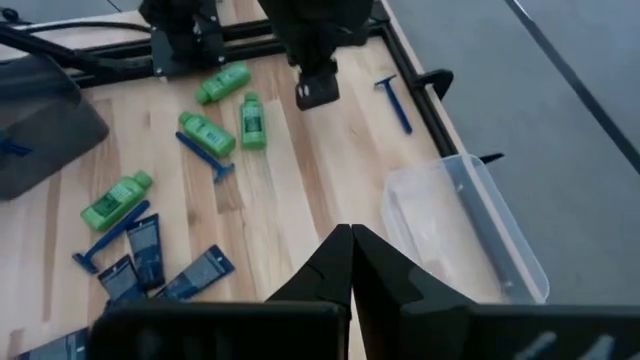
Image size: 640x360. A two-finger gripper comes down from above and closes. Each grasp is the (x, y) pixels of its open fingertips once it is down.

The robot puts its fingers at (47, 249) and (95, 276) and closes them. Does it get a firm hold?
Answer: No

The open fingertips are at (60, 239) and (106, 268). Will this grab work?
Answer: No

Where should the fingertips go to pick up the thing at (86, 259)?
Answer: [[89, 202], [136, 231]]

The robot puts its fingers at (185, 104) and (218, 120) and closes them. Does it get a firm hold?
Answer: No

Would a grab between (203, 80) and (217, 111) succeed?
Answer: Yes

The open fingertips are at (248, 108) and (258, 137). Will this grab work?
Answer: No

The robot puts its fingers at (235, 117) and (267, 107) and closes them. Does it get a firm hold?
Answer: Yes

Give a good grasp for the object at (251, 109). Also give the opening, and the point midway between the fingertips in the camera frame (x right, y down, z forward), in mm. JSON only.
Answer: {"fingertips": [[236, 124], [270, 121]], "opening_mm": 57, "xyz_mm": [-110, -96, 537]}

